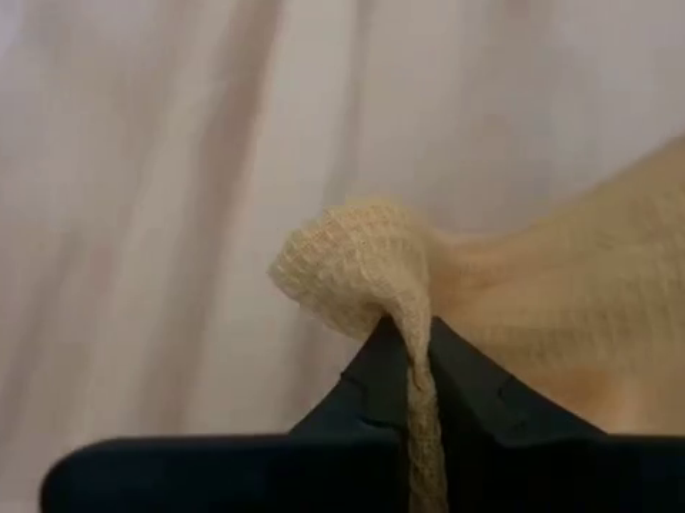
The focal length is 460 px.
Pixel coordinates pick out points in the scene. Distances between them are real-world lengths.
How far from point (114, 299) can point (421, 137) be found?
15.5 cm

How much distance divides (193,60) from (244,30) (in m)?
0.031

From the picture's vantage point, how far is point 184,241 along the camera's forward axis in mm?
209

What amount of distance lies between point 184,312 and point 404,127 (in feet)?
0.427

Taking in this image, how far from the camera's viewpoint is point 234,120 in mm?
228

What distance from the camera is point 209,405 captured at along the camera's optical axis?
0.184 metres

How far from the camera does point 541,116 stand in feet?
0.710

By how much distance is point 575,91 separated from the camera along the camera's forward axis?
0.721ft

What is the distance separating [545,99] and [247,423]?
0.200 meters

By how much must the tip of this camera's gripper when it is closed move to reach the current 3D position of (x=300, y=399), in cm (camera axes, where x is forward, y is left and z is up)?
(7.4, 3.3, -3.7)

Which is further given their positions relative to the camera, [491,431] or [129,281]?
[129,281]

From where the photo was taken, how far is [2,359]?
19.7cm

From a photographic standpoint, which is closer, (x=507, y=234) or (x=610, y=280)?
(x=610, y=280)

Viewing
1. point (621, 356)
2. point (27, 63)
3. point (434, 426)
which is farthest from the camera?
point (27, 63)

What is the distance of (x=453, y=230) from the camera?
0.200 metres

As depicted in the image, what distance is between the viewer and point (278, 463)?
0.115 feet

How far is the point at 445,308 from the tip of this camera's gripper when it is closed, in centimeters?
6.5

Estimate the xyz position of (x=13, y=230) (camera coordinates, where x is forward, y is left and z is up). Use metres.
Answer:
(0.217, 0.149, 0.012)

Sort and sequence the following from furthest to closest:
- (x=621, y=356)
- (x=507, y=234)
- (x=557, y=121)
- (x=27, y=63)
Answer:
(x=27, y=63)
(x=557, y=121)
(x=507, y=234)
(x=621, y=356)

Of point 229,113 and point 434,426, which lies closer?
point 434,426

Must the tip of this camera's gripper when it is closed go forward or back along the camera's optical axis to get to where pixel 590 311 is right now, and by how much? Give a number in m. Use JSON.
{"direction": "forward", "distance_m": 0.052}

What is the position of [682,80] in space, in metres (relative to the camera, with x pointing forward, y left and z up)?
(0.218, -0.169, 0.087)

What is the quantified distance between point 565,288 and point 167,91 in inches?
8.14

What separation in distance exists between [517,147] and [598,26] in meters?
0.088

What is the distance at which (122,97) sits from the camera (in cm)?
23.8

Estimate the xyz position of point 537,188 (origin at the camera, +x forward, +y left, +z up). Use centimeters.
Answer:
(20.4, -8.8, 3.1)

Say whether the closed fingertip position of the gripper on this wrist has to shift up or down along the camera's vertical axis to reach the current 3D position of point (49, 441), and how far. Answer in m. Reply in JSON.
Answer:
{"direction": "down", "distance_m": 0.053}
